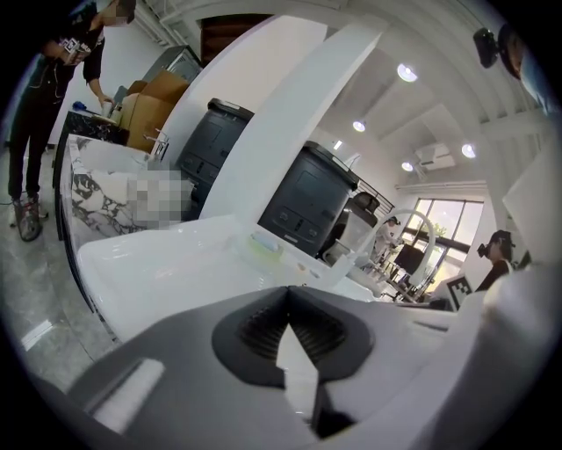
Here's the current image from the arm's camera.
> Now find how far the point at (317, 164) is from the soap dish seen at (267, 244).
approx 2.0 feet
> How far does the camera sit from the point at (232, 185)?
Somewhere near 1.6 feet.
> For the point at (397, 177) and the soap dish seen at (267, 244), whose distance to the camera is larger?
The farther one is the point at (397, 177).
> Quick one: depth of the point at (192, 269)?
Estimated at 0.7 feet.
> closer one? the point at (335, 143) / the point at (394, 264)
The point at (394, 264) sits closer.
